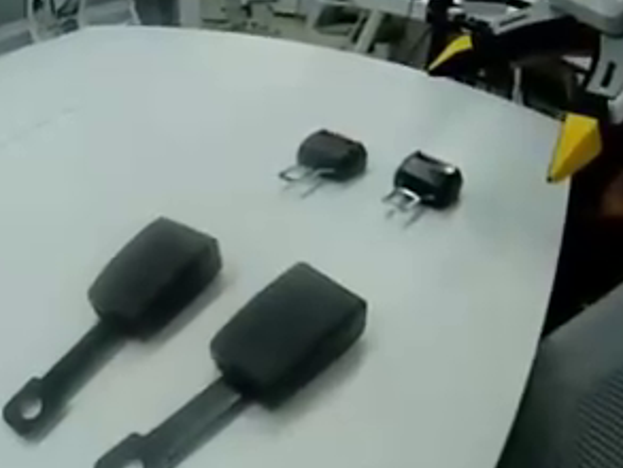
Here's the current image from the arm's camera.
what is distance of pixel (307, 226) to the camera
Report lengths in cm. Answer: 33.2 cm
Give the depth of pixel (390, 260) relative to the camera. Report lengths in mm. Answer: 310 mm
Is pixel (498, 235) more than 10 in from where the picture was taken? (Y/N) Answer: Y
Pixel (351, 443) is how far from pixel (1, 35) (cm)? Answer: 264.7 cm
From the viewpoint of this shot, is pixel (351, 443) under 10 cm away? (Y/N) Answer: N
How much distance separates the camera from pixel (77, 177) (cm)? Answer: 37.0 cm
